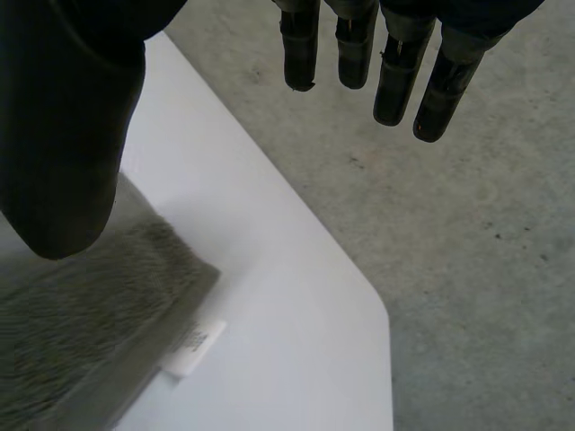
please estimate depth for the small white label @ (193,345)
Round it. 25cm
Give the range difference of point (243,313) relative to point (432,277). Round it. -28cm
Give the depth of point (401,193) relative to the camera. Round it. 56cm
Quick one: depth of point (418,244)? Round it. 58cm
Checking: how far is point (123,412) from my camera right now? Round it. 19cm
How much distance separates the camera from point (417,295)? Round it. 60cm
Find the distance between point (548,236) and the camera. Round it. 52cm
